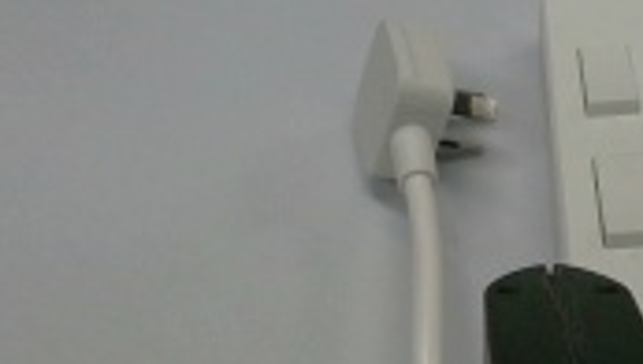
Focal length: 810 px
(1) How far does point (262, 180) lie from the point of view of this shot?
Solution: 10.0 in
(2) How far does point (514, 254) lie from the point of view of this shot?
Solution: 8.3 in
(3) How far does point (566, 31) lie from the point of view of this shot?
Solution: 9.1 in
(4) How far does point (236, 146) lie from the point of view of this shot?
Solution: 10.5 in
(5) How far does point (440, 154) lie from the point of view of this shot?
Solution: 9.6 in
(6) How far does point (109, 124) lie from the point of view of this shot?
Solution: 11.4 in
